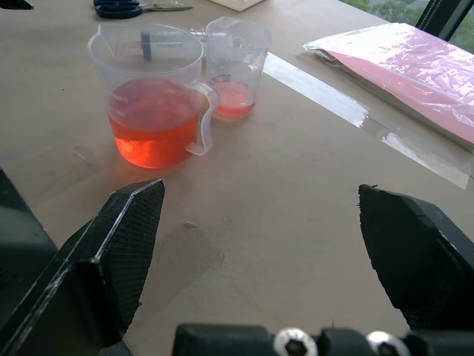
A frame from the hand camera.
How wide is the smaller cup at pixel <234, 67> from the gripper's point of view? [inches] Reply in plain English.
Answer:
A gripper closing on the smaller cup at pixel <234, 67> needs an opening of about 2.4 in.
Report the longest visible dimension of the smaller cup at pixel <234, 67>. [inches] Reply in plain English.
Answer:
The actual length of the smaller cup at pixel <234, 67> is close to 4.3 in.
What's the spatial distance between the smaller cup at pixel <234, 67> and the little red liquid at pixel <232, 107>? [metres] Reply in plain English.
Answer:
The estimated distance from the little red liquid at pixel <232, 107> to the smaller cup at pixel <234, 67> is 0.046 m.
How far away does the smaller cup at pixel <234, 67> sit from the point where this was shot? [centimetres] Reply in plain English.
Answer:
Along the camera's viewing axis, the smaller cup at pixel <234, 67> is 31.3 cm out.
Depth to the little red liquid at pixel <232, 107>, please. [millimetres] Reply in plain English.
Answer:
Measured from the camera, the little red liquid at pixel <232, 107> is 340 mm away.
